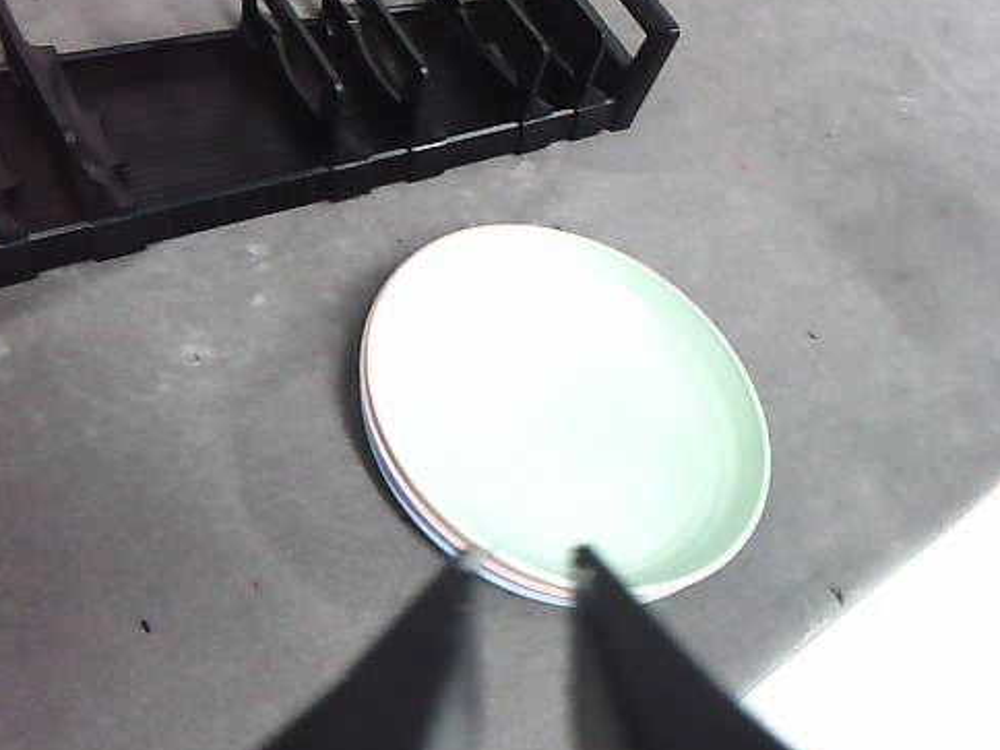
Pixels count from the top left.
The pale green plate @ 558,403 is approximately 205 millimetres in width.
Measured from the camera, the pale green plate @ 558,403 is 473 millimetres away.
